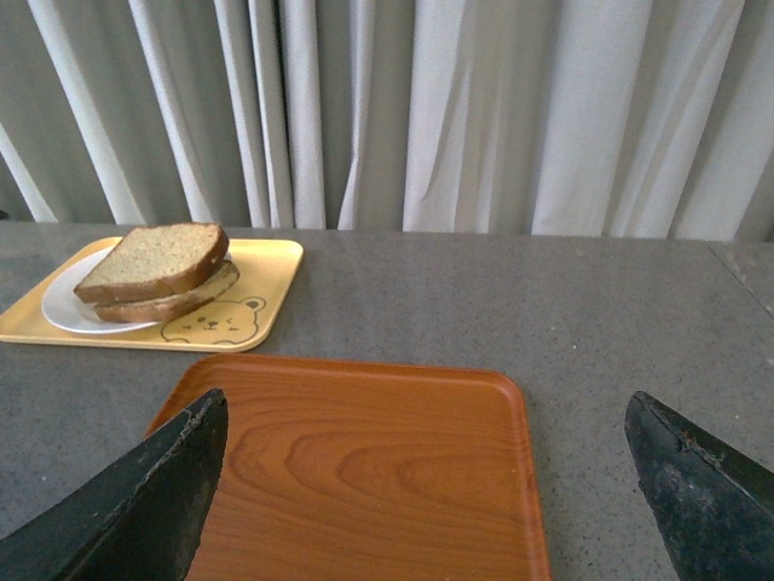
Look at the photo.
I'm teleoperating. How do I nudge the gripper in its own frame to get to the wooden tray at (369, 471)? Roughly is fine.
Answer:
Roughly 1 inch left, 9 inches down and 7 inches forward.
